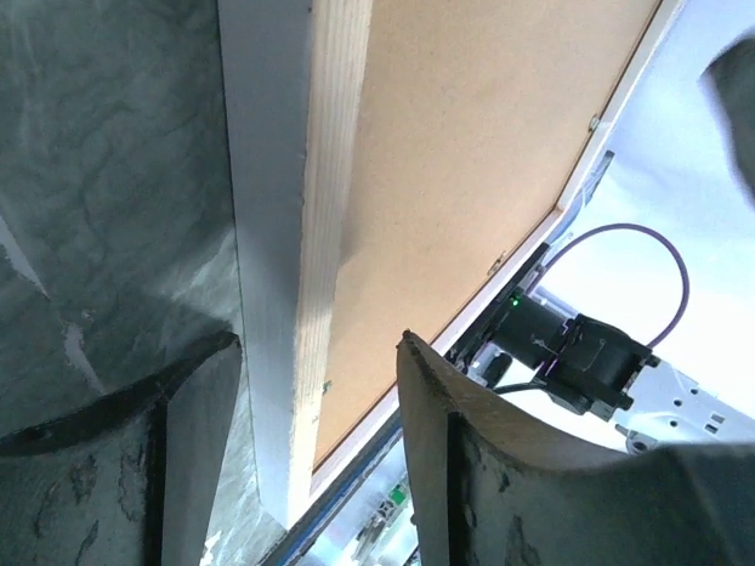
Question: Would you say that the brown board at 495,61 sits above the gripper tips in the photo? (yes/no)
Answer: Yes.

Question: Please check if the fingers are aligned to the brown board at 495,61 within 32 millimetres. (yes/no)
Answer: No

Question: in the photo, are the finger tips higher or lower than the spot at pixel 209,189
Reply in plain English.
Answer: The finger tips are lower in the photo.

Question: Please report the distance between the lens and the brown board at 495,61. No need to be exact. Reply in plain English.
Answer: The brown board at 495,61 is at a depth of 177 millimetres.

